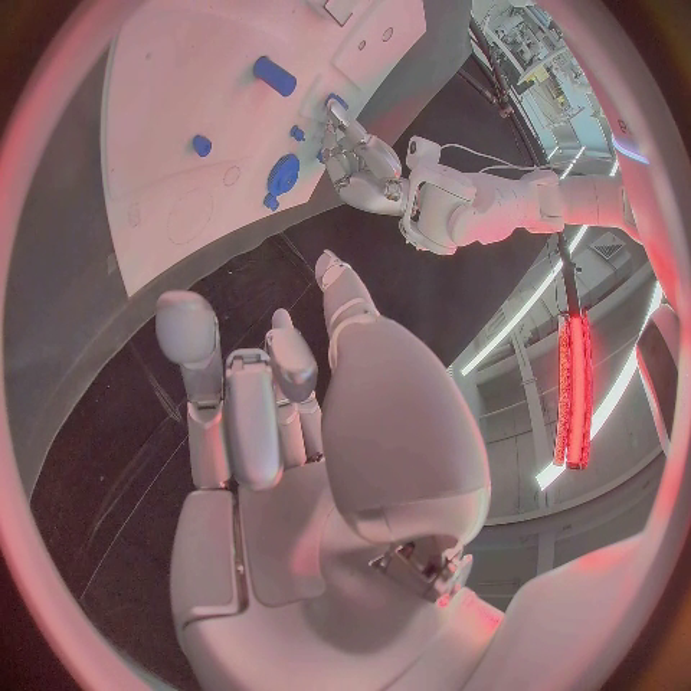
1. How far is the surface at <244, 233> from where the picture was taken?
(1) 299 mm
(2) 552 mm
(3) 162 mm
1
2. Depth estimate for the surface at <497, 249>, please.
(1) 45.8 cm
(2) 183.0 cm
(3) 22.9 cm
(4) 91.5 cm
4
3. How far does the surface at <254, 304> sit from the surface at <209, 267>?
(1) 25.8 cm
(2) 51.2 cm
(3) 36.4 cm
2
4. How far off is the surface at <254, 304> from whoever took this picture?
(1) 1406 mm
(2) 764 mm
2
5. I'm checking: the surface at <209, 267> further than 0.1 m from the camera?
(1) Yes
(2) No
1
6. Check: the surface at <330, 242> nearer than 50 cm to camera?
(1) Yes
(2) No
2
